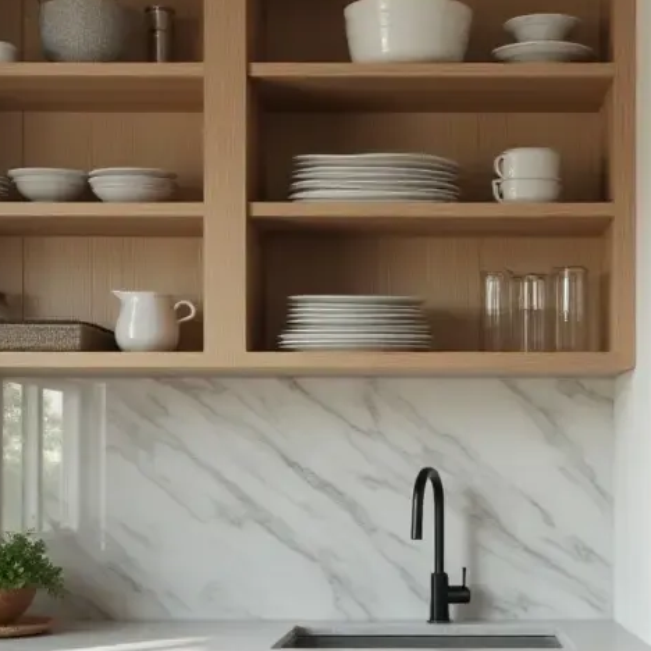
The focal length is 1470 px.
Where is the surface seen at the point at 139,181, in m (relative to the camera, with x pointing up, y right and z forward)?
(0.31, -0.40, 3.25)

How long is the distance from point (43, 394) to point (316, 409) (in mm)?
645

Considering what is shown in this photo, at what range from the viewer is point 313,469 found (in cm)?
346

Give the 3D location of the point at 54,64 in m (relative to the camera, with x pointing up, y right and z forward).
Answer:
(0.55, -0.57, 3.22)

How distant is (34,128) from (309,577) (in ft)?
4.04

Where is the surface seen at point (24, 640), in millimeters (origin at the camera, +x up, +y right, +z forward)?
(-654, -625, 3046)

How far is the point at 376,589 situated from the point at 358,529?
148 millimetres

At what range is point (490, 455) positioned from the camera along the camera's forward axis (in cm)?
343

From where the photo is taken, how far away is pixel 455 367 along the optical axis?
310cm

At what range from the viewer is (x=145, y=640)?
3019 millimetres

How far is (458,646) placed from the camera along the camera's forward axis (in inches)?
129

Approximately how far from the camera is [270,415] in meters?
3.48

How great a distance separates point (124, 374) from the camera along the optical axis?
346 centimetres

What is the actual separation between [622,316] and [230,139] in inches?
35.6

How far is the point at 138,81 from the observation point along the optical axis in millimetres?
3233

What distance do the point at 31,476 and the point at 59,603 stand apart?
1.00 feet

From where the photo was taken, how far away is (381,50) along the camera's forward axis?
3166 mm

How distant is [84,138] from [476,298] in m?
0.99
